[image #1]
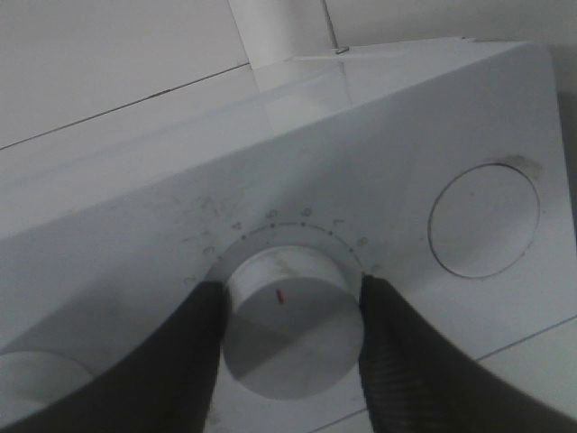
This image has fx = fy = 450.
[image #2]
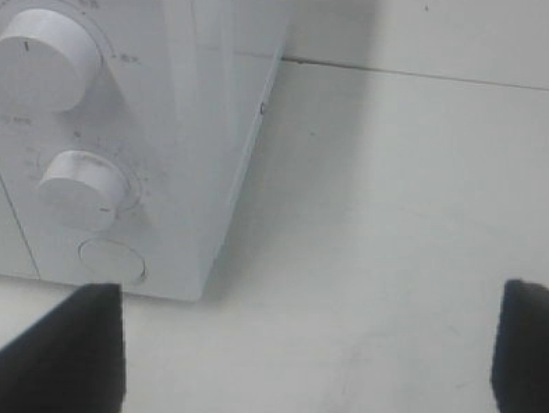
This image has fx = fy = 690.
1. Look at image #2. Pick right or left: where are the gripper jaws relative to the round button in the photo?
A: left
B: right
B
